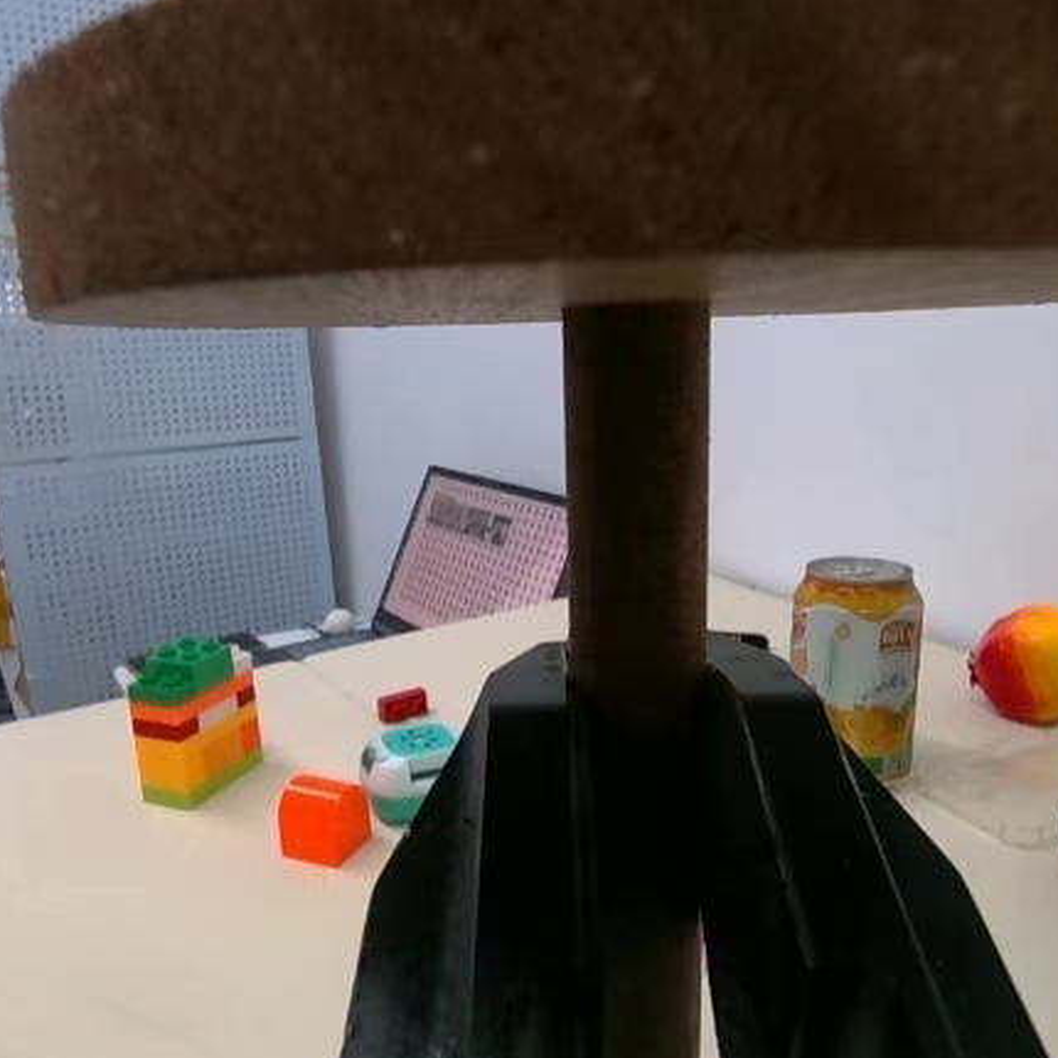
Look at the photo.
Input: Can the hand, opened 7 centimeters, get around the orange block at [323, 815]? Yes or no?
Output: yes
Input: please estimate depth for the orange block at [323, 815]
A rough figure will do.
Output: 45 centimeters
